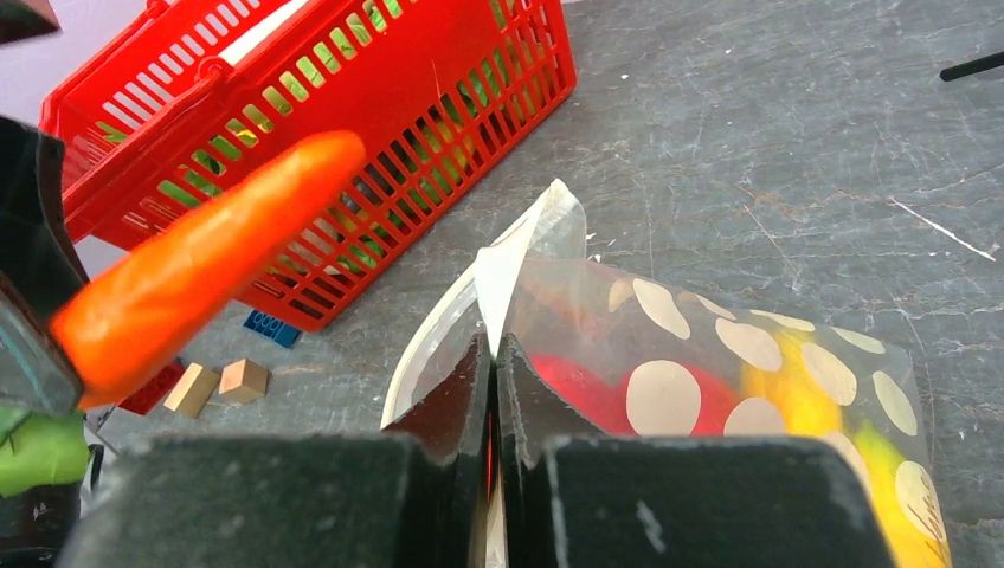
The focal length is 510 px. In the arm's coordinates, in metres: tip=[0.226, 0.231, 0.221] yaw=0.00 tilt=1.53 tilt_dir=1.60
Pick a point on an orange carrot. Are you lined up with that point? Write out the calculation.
Orange carrot: at (141, 310)
Spot straight below the gripper: (647, 504)
Offset right in the image ≈ -0.134 m
Offset up in the image ≈ 0.030 m
Image right, in the arm's axes = (cos(yaw), sin(yaw)) = (cos(0.00), sin(0.00)) = (1.000, 0.000)
Image up, in the arm's axes = (-sin(yaw), cos(yaw)) = (0.000, 1.000)
Move = offset right · image right + offset up · image up = -0.134 · (1.000, 0.000) + 0.030 · (0.000, 1.000) = (-0.134, 0.030) m
Target = tip + move = (0.226, 0.231) + (-0.134, 0.030) = (0.092, 0.261) m
Length of the move = √((-0.134)² + 0.030²) = 0.137 m
Lined up (within 0.02 m)? 0.137 ≥ 0.02, so no
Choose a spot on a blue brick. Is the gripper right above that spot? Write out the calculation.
Blue brick: at (283, 330)
Spot straight below the gripper: (647, 504)
Offset right in the image ≈ -0.330 m
Offset up in the image ≈ 0.192 m
Image right, in the arm's axes = (cos(yaw), sin(yaw)) = (cos(0.00), sin(0.00)) = (1.000, 0.000)
Image up, in the arm's axes = (-sin(yaw), cos(yaw)) = (0.000, 1.000)
Move = offset right · image right + offset up · image up = -0.330 · (1.000, 0.000) + 0.192 · (0.000, 1.000) = (-0.330, 0.192) m
Target = tip + move = (0.226, 0.231) + (-0.330, 0.192) = (-0.104, 0.423) m
Length of the move = √((-0.330)² + 0.192²) = 0.382 m
Lined up (within 0.02 m)? 0.382 ≥ 0.02, so no
